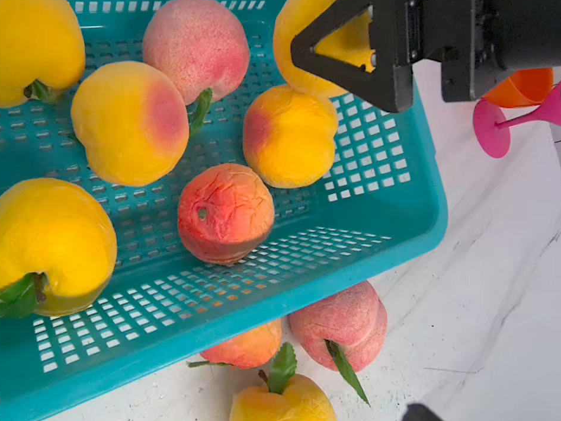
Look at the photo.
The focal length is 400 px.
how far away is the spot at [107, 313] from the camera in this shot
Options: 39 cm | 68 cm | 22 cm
22 cm
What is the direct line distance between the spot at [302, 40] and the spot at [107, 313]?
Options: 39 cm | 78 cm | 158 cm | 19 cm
19 cm
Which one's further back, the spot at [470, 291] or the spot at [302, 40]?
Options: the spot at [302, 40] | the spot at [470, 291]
the spot at [470, 291]
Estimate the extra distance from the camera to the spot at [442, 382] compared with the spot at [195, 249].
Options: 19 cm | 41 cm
19 cm
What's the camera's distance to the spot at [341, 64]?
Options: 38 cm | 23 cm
23 cm
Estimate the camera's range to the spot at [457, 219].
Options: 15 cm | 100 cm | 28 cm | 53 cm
53 cm
